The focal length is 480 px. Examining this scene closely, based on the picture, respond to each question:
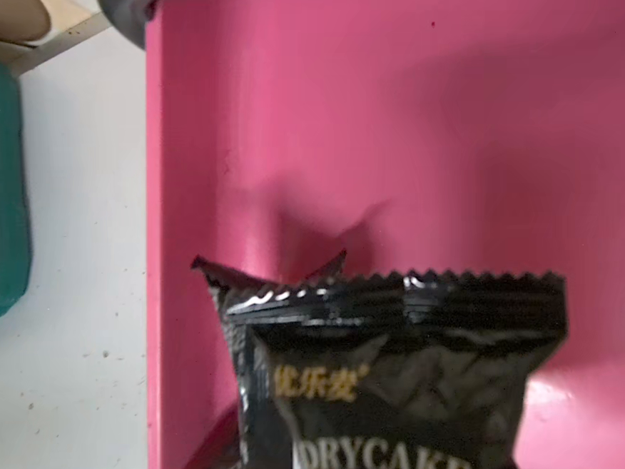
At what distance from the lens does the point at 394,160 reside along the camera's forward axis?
0.130 m

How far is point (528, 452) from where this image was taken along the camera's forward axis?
5.00 inches

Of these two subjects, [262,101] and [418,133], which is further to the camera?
[262,101]

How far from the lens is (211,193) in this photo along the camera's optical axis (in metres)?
0.149

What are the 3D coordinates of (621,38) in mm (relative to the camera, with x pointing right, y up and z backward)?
(70, 41, -95)

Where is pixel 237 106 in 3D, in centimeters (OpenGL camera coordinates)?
(-2.1, 3.6, -14.7)

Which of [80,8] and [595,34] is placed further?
[80,8]

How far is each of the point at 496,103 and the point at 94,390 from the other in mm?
331

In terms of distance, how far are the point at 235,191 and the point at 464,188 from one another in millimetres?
69

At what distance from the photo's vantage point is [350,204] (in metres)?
0.138

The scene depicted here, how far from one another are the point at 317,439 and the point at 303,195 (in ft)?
0.272

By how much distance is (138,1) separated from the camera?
0.121 meters

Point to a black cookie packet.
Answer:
[405, 397]

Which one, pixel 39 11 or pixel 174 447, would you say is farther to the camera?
pixel 39 11

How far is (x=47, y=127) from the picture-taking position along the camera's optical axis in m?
0.421

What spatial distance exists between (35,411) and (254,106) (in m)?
0.322

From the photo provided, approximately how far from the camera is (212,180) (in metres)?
0.148

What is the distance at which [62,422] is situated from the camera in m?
0.366
